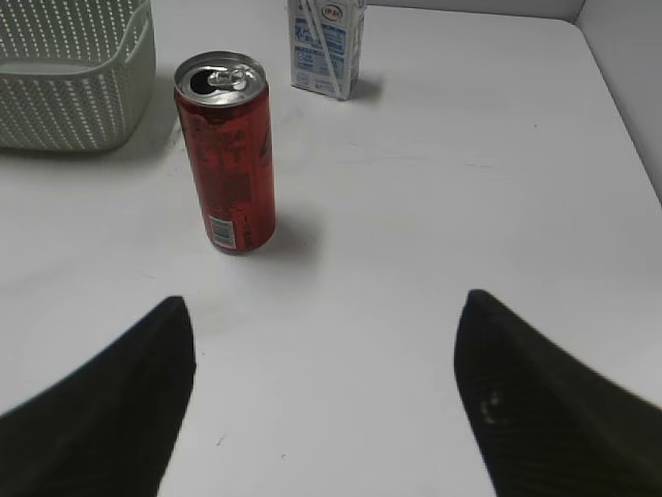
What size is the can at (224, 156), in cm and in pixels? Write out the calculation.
True size ≈ 14.1 cm
Edges: (219, 51), (230, 251)
Apparent size = √((230 − 219)² + (251 − 51)²) = 200 px
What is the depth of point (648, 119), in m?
0.48
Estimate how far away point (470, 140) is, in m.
0.48
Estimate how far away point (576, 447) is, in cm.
7.2
